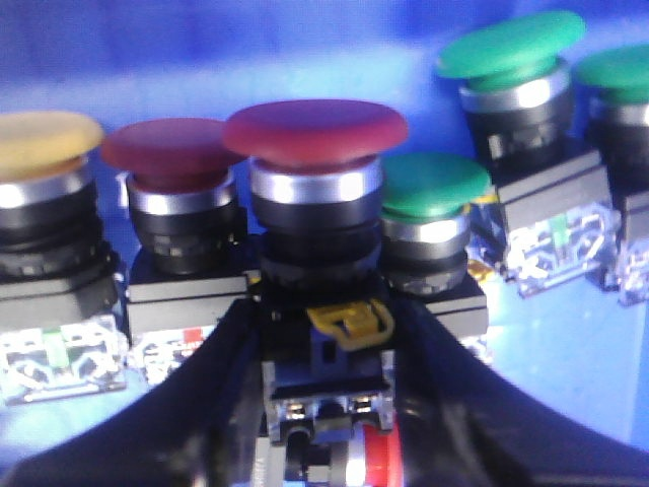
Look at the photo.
Query: For this image, determine the depth of the yellow button at (40, 141). Tell me briefly.
Result: I'd estimate 4.5 inches.
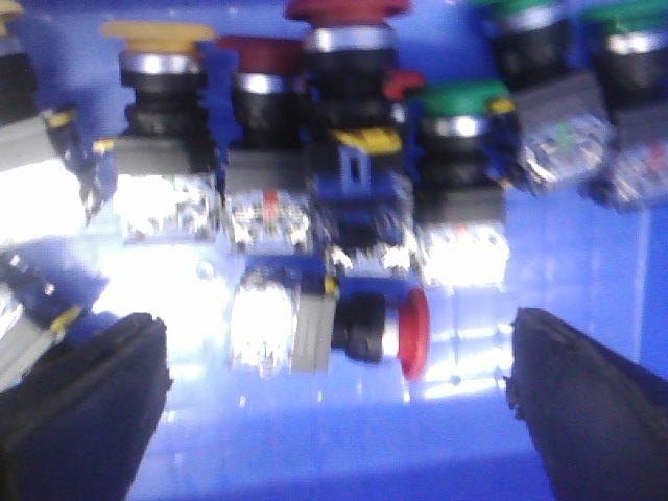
Query: For this image, determine the depth of the red button at (413, 332). Tell me briefly.
Result: I'd estimate 7.8 inches.
